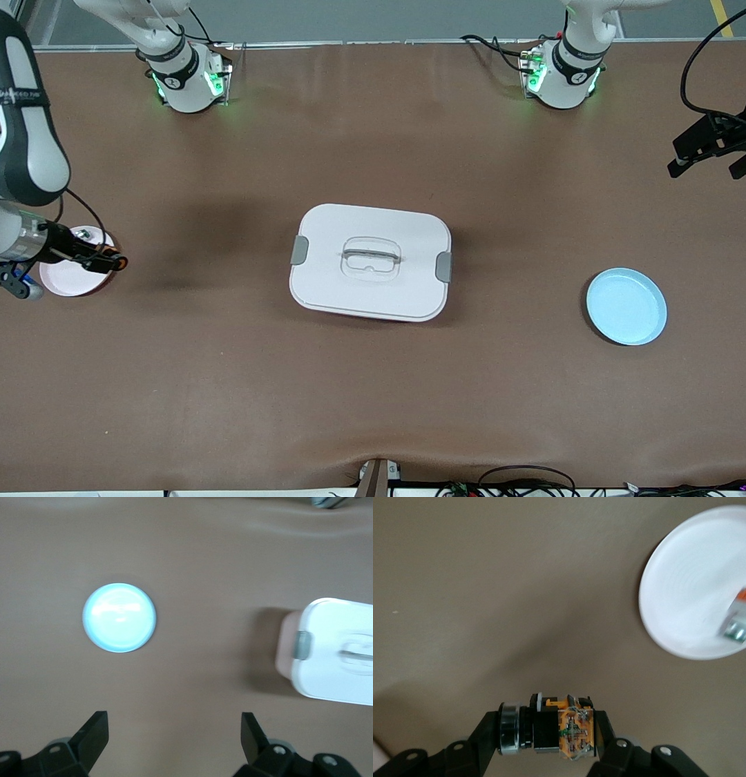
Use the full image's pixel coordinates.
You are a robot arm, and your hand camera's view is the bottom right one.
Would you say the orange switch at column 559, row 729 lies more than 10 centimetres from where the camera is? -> Yes.
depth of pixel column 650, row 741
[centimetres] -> Its depth is about 38.1 centimetres.
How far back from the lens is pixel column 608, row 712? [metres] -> It's 0.367 metres away.
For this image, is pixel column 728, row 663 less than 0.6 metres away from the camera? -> Yes.
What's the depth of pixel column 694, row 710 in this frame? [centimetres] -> Looks like 35.8 centimetres.
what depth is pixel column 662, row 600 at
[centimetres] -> Roughly 30.1 centimetres from the viewpoint.
